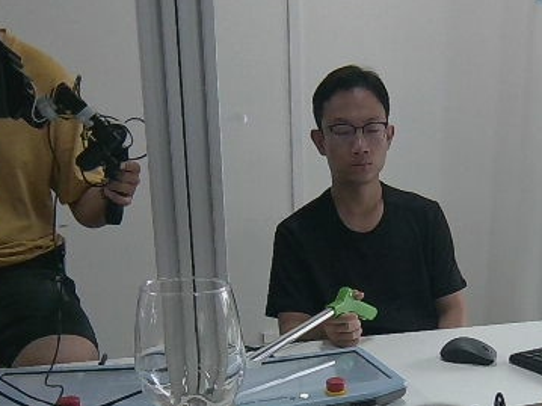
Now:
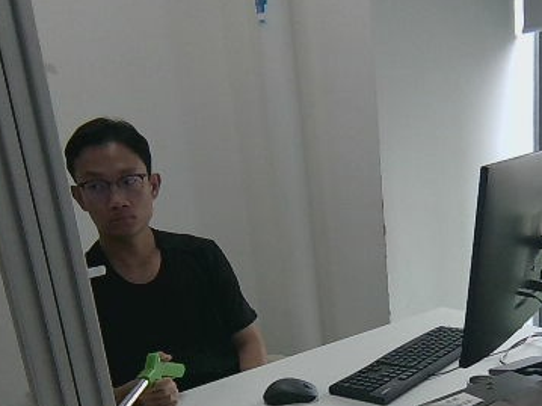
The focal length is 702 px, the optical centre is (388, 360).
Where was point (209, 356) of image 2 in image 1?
[410, 316]
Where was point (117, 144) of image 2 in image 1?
[364, 91]
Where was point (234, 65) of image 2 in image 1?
[506, 48]
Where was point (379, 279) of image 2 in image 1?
out of view
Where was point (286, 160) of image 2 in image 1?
[538, 146]
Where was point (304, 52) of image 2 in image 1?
out of view
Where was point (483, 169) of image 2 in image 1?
out of view
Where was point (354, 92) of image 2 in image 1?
out of view
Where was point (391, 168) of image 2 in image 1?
out of view
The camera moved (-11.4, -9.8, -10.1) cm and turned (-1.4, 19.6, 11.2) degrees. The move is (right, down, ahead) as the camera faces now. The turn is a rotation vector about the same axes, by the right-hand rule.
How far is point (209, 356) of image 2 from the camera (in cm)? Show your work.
Same point in image 1: (410, 316)
Lens distortion: small
Without the rotation = (410, 316) rotated by (1.4, -19.6, -11.2) degrees = (152, 317)
Shift in x = 152 - 209 = -57 px
Pixels from centre = 152 - 388 = -236 px
Depth = (focal length * move right - pixels from centre * move ahead) / shift = (702 * (-11.4) - (-236) * (-10.1)) / (-57) = (-8002.8 - 2383.6) / (-57) = -10386.4 / (-57) = 182.2 cm
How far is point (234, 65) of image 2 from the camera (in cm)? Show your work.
Same point in image 1: (506, 48)
Lens distortion: small
Without the rotation = (506, 48) rotated by (1.4, -19.6, -11.2) degrees = (198, 28)
Shift in y = 28 - 65 = -37 px
Pixels from centre = 28 - 360 = -332 px
Depth = (focal length * move down - pixels from centre * move ahead) / shift = (702 * (-9.8) - (-332) * (-10.1)) / (-37) = (-6879.6 - 3353.2) / (-37) = -10232.8 / (-37) = 276.6 cm
